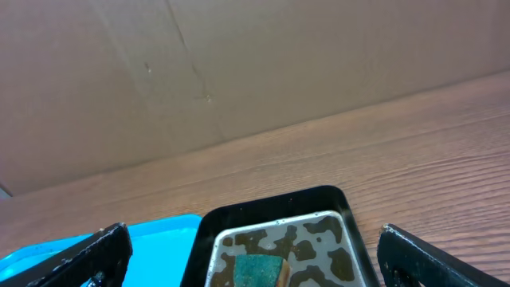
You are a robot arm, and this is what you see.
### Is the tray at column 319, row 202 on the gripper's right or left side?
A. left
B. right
B.

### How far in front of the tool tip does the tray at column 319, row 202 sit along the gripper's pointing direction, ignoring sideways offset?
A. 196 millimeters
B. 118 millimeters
A.

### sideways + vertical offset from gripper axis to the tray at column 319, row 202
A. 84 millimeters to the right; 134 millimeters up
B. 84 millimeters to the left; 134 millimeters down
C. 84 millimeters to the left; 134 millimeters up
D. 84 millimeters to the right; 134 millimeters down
D.

